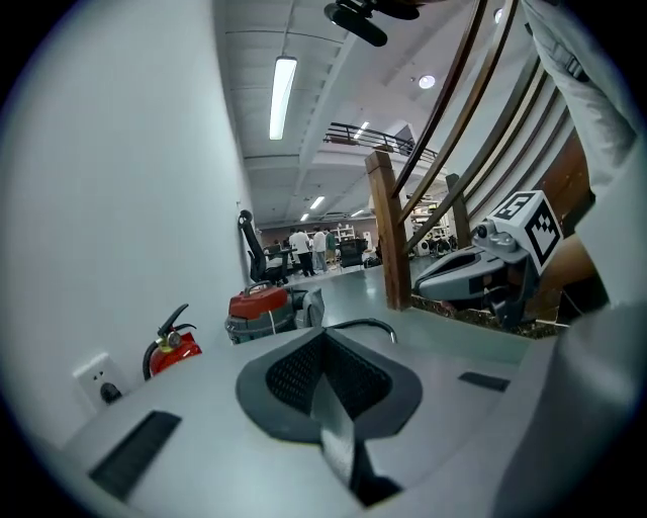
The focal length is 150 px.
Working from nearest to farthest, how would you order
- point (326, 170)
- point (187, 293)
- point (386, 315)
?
point (187, 293) → point (386, 315) → point (326, 170)

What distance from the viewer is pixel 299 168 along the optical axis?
308.6 centimetres

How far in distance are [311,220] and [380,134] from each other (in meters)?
3.711

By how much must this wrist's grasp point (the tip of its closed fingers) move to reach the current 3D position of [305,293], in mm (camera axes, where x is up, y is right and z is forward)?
(-111, -78, 538)

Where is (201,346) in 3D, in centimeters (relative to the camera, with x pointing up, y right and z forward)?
(-36.2, -48.0, 46.4)

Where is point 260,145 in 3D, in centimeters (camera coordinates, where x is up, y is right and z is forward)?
(203.1, -112.5, 232.3)

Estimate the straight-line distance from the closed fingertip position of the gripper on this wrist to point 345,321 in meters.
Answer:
1.150

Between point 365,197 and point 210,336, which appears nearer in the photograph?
point 210,336

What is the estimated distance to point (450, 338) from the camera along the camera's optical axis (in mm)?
642

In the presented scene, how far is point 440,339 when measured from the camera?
0.665 meters

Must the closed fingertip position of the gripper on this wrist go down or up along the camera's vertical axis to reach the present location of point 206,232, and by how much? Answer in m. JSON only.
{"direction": "up", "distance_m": 0.188}

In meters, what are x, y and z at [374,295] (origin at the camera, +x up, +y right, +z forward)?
(-0.442, 0.583, 1.612)

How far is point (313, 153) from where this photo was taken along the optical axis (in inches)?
102.02

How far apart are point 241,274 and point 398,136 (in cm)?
593.9

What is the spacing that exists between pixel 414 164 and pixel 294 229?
4862 mm

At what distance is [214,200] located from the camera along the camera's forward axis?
2.982ft

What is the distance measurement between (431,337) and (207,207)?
152.8cm

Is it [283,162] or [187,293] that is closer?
[187,293]

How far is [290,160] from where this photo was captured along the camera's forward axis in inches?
113.85

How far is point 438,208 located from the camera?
2.450 ft

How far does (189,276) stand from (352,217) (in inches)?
220.76

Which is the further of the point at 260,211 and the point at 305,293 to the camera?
the point at 260,211

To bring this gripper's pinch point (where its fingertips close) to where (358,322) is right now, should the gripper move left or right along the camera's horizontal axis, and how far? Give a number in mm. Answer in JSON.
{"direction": "right", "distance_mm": 264}

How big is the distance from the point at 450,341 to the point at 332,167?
12.012 feet

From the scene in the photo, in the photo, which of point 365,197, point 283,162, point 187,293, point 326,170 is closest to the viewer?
point 187,293

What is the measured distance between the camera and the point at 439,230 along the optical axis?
382.9cm

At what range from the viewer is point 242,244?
174.2 cm
